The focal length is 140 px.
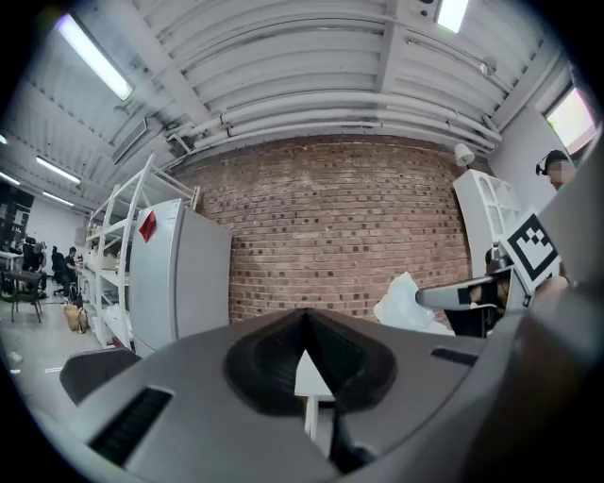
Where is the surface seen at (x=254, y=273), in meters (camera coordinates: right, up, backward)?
(-0.380, -0.245, -1.070)

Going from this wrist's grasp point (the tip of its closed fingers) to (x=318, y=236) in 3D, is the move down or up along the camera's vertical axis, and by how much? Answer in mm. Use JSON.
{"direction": "up", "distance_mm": 96}

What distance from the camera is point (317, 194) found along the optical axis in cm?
113.7

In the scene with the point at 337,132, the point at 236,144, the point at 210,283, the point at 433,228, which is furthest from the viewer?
the point at 236,144

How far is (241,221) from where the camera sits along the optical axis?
46.12 inches

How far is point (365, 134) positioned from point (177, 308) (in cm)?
208.2

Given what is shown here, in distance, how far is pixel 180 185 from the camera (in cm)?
101.3

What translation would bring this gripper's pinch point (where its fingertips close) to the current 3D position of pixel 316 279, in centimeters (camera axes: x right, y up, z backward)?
(9.2, -22.1, -89.9)

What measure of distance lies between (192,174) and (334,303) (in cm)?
206.9

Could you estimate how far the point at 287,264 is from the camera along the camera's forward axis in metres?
1.054

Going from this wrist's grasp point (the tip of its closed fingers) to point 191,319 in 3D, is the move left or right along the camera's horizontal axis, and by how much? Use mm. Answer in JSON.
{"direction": "left", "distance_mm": 620}

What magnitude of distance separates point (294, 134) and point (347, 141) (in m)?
0.554

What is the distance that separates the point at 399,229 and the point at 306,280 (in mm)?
836

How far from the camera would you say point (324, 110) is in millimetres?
1002

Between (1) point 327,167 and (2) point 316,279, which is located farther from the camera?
(1) point 327,167

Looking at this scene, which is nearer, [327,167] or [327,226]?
[327,226]

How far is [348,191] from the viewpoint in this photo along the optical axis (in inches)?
43.84

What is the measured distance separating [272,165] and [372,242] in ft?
3.704

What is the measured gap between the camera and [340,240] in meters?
1.045

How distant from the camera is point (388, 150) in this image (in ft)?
3.804

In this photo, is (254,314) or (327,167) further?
(327,167)

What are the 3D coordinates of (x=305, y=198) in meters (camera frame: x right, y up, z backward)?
(0.020, 0.359, -1.142)

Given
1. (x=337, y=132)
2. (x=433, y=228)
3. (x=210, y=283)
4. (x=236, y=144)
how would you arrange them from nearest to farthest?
(x=210, y=283) → (x=433, y=228) → (x=337, y=132) → (x=236, y=144)

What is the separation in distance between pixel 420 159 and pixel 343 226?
116.9cm

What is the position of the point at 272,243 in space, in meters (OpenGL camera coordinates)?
(-0.240, -0.015, -1.099)

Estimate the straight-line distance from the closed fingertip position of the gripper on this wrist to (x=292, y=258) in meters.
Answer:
0.956

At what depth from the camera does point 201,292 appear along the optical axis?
2.351ft
